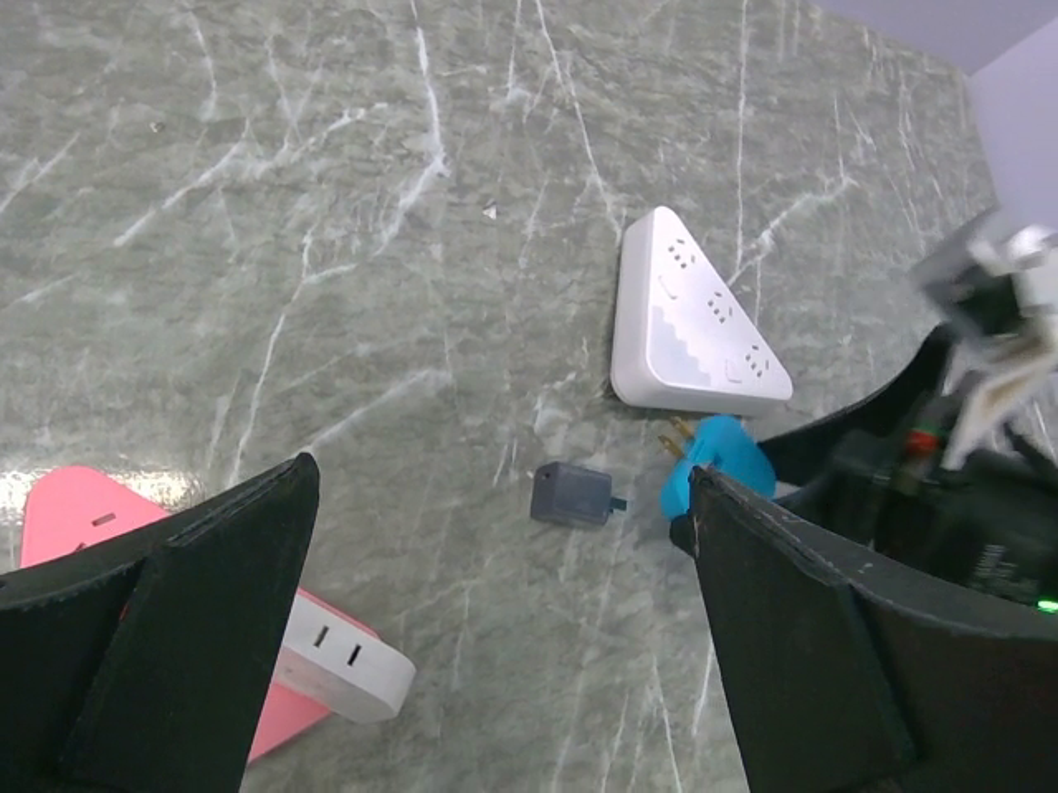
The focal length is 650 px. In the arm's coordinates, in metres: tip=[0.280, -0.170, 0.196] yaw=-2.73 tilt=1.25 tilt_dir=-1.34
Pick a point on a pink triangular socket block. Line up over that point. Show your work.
Pink triangular socket block: pixel (78, 508)
Where the gripper would land: (336, 547)
Error right in the image ≈ -0.101 m
Error up in the image ≈ 0.006 m
Image right, in the arm's axes = (cos(yaw), sin(yaw)) = (cos(-2.73), sin(-2.73)) = (-0.916, -0.400)
Image up, in the arm's axes = (-sin(yaw), cos(yaw)) = (0.400, -0.916)
Move = error right · image right + error up · image up = -0.101 · (-0.916, -0.400) + 0.006 · (0.400, -0.916) = (0.095, 0.035) m
Goal = tip + move = (0.280, -0.170) + (0.095, 0.035) = (0.375, -0.135) m
Length of the move = √(0.095² + 0.035²) = 0.101 m
Lined up to begin with (within 0.02 m)? 0.101 ≥ 0.02, so no
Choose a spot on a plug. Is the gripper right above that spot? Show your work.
Plug: pixel (571, 494)
Where the gripper would land: (336, 547)
Error right in the image ≈ 0.109 m
Error up in the image ≈ 0.031 m
Image right, in the arm's axes = (cos(yaw), sin(yaw)) = (cos(-2.73), sin(-2.73)) = (-0.916, -0.400)
Image up, in the arm's axes = (-sin(yaw), cos(yaw)) = (0.400, -0.916)
Move = error right · image right + error up · image up = 0.109 · (-0.916, -0.400) + 0.031 · (0.400, -0.916) = (-0.087, -0.072) m
Goal = tip + move = (0.280, -0.170) + (-0.087, -0.072) = (0.193, -0.242) m
Length of the move = √((-0.087)² + (-0.072)²) = 0.113 m
Lined up (within 0.02 m)? 0.113 ≥ 0.02, so no
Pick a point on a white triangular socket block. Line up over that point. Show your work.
White triangular socket block: pixel (691, 354)
Where the gripper would land: (336, 547)
Error right in the image ≈ 0.179 m
Error up in the image ≈ 0.115 m
Image right, in the arm's axes = (cos(yaw), sin(yaw)) = (cos(-2.73), sin(-2.73)) = (-0.916, -0.400)
Image up, in the arm's axes = (-sin(yaw), cos(yaw)) = (0.400, -0.916)
Move = error right · image right + error up · image up = 0.179 · (-0.916, -0.400) + 0.115 · (0.400, -0.916) = (-0.118, -0.177) m
Goal = tip + move = (0.280, -0.170) + (-0.118, -0.177) = (0.162, -0.347) m
Length of the move = √((-0.118)² + (-0.177)²) = 0.213 m
Lined up to begin with (within 0.02 m)? 0.213 ≥ 0.02, so no
